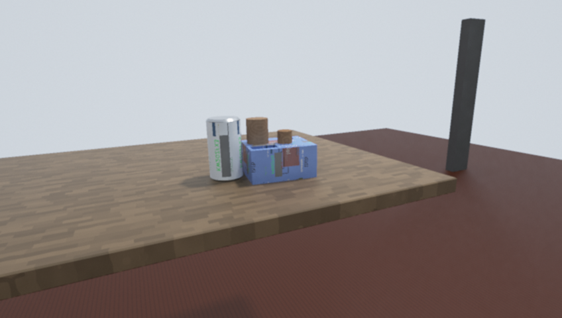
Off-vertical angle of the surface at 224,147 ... 0 deg
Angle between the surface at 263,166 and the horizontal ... 90 deg
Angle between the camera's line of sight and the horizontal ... 14 deg
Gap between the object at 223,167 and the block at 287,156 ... 0.2 inches
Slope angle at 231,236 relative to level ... 90 deg
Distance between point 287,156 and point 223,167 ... 4.9 inches
